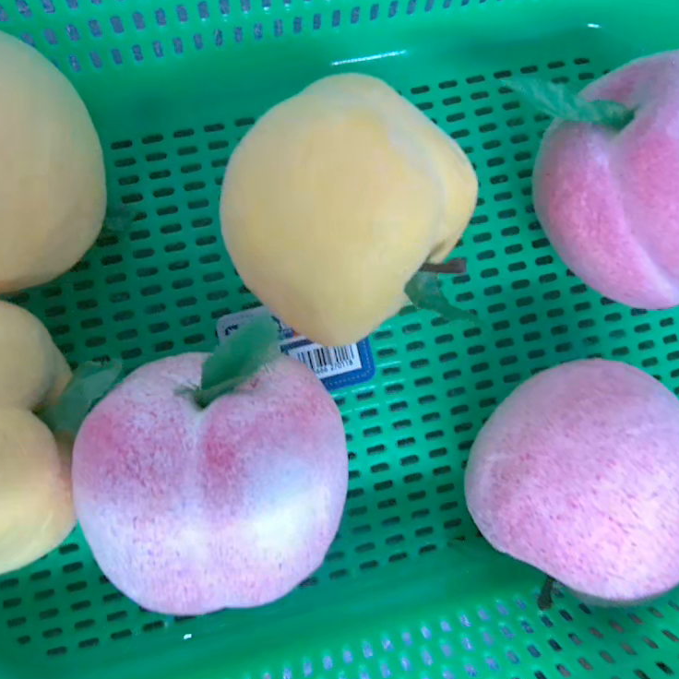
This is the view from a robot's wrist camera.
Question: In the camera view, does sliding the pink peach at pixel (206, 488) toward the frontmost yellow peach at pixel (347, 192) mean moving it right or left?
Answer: right

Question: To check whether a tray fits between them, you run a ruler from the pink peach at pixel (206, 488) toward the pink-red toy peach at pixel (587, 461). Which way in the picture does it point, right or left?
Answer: right

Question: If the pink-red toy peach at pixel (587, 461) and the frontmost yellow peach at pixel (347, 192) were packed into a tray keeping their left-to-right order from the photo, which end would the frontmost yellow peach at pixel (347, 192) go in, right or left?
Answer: left

